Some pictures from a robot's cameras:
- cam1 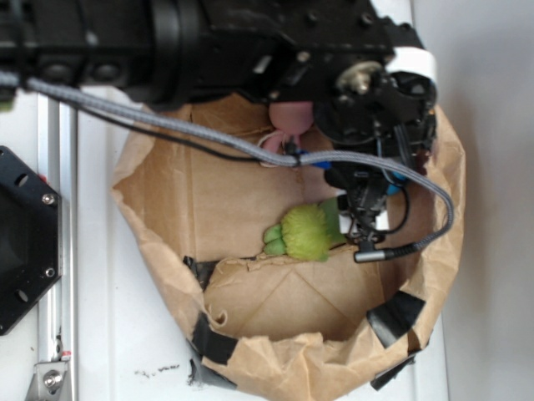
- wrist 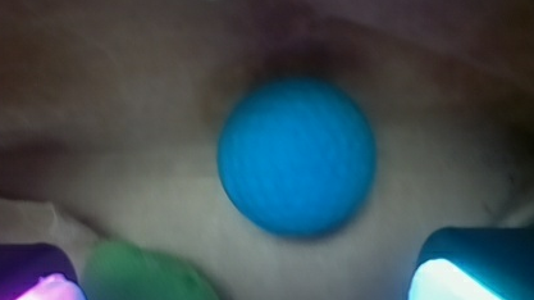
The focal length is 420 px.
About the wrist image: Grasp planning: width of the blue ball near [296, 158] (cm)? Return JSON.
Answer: {"answer_cm": 3.9}
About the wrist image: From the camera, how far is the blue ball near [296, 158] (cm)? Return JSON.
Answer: {"answer_cm": 9.7}
